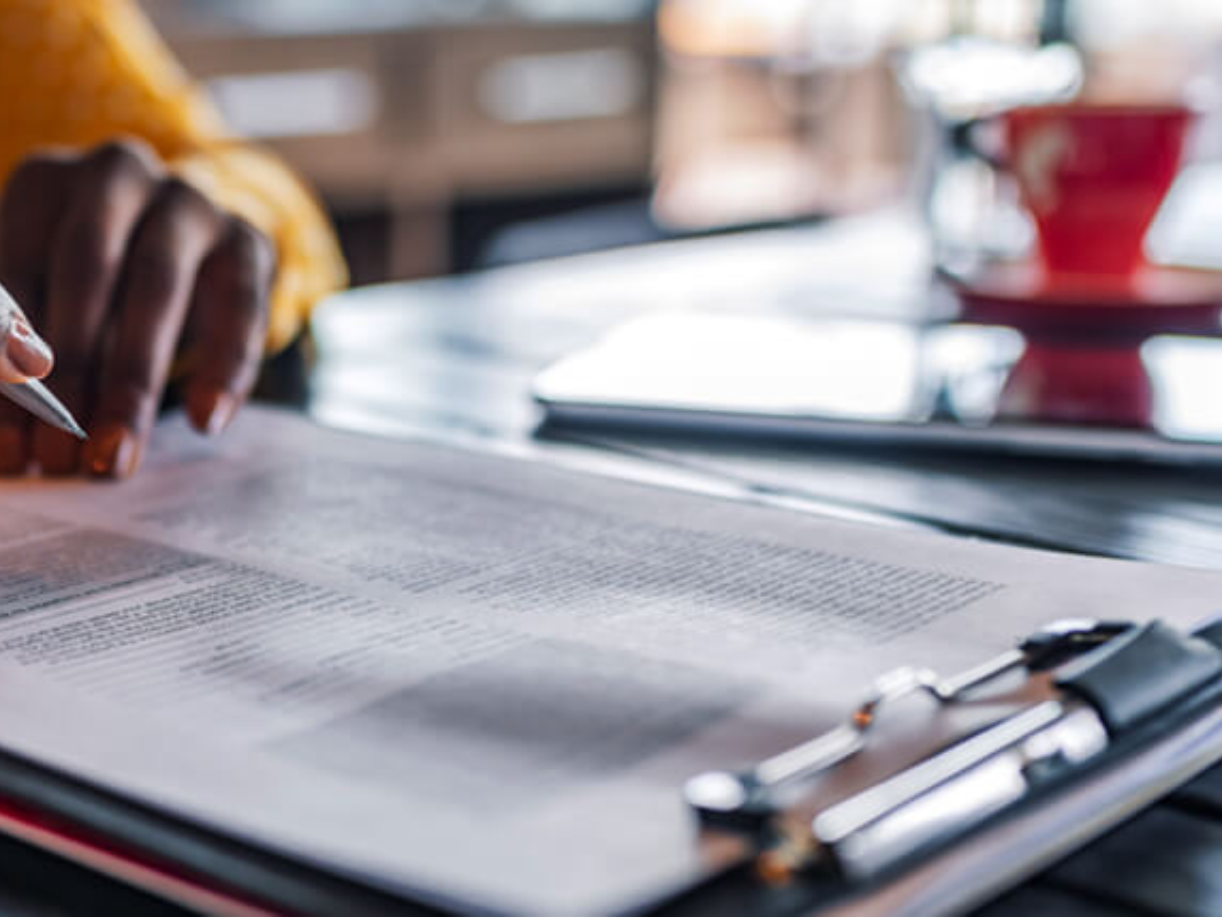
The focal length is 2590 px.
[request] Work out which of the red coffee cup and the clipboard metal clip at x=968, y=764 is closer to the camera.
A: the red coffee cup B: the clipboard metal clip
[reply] B
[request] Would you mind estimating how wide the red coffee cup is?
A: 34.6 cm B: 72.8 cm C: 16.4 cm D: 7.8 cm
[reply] D
